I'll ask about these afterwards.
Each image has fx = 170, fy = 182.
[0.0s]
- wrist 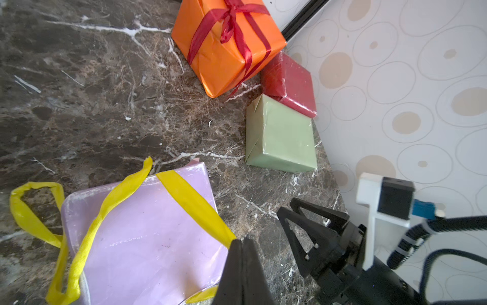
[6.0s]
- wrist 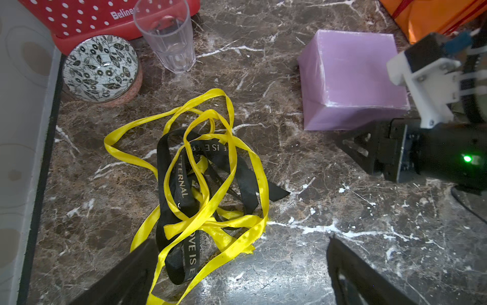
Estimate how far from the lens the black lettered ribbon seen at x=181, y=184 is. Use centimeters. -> ~26.3 centimeters
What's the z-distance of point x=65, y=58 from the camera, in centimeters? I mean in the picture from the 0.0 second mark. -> ~23.1 centimeters
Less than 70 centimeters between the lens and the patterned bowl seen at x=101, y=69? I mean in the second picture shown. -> yes
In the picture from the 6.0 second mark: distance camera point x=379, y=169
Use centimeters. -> ~21.3 centimeters
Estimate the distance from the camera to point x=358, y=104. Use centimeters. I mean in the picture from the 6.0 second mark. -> ~24.7 centimeters
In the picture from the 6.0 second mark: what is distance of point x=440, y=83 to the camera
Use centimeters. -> ~17.6 centimeters
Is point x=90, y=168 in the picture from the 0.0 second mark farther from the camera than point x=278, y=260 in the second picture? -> no
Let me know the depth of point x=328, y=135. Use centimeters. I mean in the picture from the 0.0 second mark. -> ~63.0 centimeters
